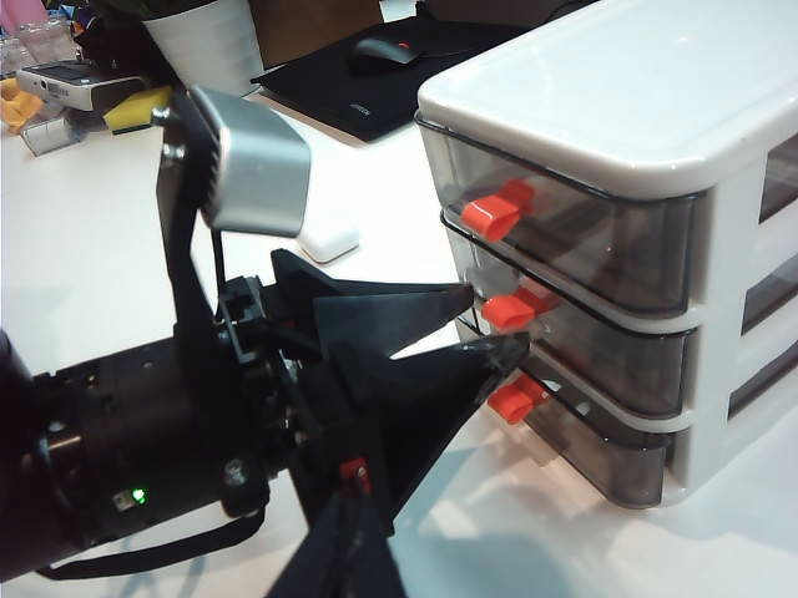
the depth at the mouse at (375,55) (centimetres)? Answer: 71.1 centimetres.
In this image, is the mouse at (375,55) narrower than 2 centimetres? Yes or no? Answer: No.
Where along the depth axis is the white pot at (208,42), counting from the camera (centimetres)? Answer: 81.5 centimetres.
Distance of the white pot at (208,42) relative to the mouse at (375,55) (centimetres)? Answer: 27.2 centimetres.
